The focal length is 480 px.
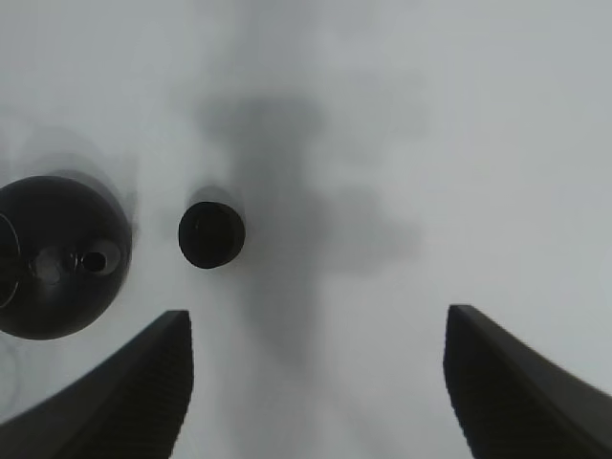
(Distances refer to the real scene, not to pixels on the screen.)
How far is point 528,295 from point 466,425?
21.0 centimetres

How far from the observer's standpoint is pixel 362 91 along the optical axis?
0.32 m

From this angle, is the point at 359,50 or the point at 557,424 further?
the point at 359,50

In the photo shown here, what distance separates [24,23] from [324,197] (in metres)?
0.31

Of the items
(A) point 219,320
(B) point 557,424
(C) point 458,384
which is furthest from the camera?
(A) point 219,320

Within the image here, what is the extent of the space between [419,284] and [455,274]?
0.02 meters

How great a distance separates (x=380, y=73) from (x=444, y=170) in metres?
0.08

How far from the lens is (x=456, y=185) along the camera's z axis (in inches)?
12.05

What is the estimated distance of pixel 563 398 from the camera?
76 millimetres

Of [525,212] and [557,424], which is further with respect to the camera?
[525,212]

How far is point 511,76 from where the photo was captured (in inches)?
11.57

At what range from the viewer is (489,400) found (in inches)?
3.73

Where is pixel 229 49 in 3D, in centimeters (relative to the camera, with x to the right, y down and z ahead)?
(-5.6, -12.0, 35.3)

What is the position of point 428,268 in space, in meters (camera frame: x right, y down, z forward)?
(0.080, 0.036, 0.312)

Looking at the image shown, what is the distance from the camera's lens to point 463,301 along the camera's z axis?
1.003ft

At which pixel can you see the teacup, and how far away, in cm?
(211, 234), 32.3 cm

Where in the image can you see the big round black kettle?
[53, 259]

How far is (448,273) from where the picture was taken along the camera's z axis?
30.8cm

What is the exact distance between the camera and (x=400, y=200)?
318 mm
